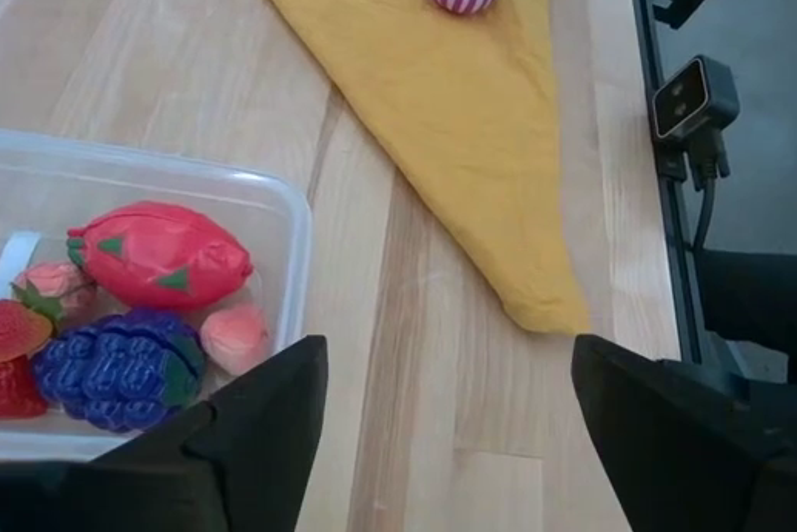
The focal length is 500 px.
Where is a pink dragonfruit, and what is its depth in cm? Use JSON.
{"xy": [159, 258], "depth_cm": 19.9}
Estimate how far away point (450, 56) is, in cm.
33.9
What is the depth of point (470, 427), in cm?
24.6
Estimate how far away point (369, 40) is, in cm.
32.7
